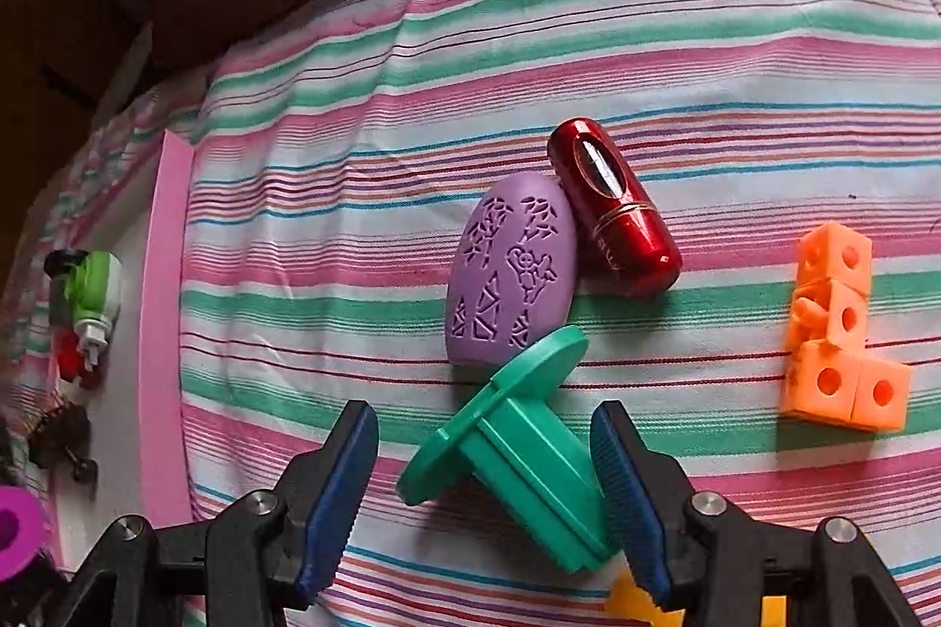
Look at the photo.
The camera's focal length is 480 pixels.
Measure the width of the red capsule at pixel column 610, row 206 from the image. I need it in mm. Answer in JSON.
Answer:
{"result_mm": 25}
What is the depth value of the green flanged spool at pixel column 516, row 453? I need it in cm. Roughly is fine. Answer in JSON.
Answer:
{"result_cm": 12}
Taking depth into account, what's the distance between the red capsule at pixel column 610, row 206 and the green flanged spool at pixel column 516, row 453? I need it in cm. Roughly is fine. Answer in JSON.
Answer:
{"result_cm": 8}
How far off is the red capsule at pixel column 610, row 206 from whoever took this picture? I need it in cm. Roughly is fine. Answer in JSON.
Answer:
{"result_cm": 15}
